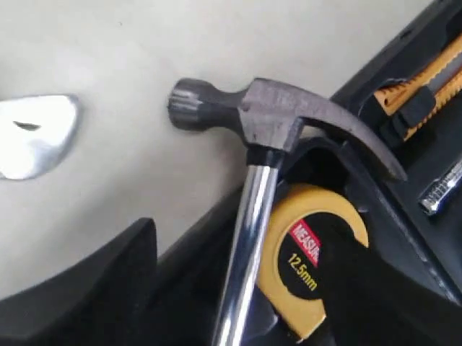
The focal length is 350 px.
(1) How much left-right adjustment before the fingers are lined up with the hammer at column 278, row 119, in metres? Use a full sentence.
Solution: I need to move sideways to line up with the hammer at column 278, row 119, and the move is 0.016 metres to the right.
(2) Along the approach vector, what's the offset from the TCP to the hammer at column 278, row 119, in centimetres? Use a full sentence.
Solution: For the fingertips to be even with the hammer at column 278, row 119, the arm must advance 2.5 centimetres.
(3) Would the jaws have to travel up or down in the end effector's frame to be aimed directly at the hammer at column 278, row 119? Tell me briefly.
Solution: The gripper should go up.
